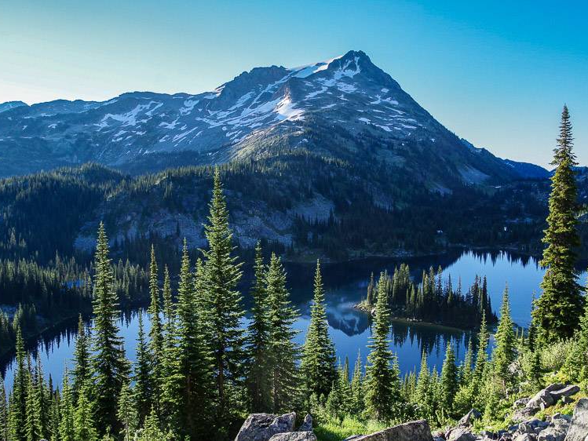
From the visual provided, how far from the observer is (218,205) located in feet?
111

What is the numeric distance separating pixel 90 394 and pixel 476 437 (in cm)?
3344

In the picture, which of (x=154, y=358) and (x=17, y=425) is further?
(x=17, y=425)

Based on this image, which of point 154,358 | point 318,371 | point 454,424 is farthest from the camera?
point 318,371

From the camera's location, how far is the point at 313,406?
1549 inches

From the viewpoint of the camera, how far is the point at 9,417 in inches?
2365

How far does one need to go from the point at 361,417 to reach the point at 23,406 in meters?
46.9

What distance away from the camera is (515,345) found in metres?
51.7

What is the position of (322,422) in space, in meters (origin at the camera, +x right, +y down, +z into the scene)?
(1.83, 13.18, 29.18)

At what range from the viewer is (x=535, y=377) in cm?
3255

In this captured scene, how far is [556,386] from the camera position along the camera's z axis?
25.0 meters

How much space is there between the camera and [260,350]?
33715 mm

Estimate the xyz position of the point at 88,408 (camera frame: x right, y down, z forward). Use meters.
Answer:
(-16.20, 14.82, 35.28)

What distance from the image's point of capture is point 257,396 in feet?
109

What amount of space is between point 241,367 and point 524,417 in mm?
18614

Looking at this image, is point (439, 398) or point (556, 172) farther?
point (439, 398)

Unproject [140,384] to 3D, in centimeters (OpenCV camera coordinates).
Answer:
(-1309, 1400, 3809)

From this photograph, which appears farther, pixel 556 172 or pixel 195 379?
pixel 556 172

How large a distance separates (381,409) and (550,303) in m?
18.0

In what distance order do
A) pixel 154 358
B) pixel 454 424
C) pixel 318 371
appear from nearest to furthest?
pixel 454 424
pixel 154 358
pixel 318 371

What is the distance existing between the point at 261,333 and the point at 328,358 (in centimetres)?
1732

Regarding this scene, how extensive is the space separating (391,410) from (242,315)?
2036 cm

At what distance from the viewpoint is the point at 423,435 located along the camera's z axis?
15103 millimetres
